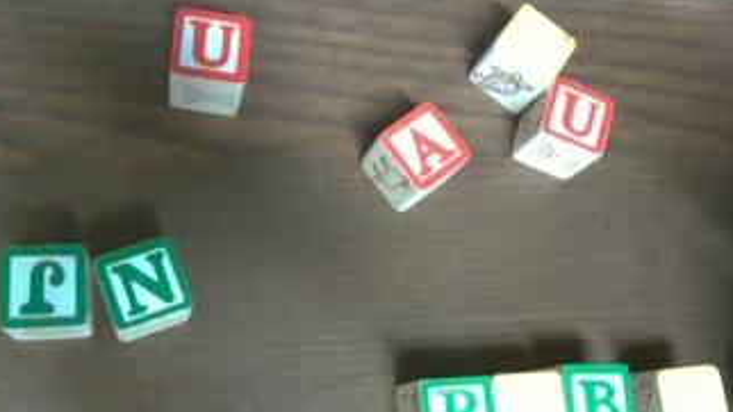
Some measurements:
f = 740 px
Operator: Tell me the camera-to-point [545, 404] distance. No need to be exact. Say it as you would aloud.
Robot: Two hundred ninety millimetres
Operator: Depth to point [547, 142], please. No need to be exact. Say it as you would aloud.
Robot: Three hundred thirty-four millimetres
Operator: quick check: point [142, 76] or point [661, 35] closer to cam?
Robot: Point [142, 76]
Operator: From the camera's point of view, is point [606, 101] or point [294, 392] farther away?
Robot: Point [606, 101]
